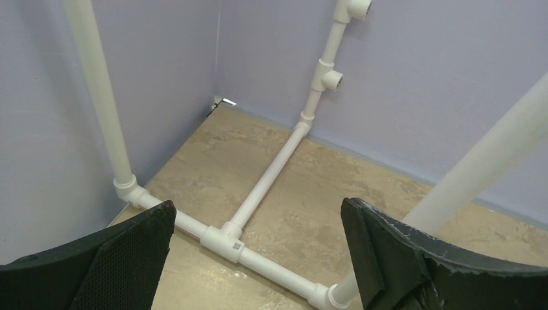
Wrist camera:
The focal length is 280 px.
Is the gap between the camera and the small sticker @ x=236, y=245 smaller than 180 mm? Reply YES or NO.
NO

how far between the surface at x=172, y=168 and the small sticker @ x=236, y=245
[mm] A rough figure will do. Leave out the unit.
217

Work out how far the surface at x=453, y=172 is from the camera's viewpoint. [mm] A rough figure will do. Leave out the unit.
205

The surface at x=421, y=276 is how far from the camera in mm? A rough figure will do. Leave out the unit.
74

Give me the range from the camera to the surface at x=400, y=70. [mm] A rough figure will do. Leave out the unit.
553

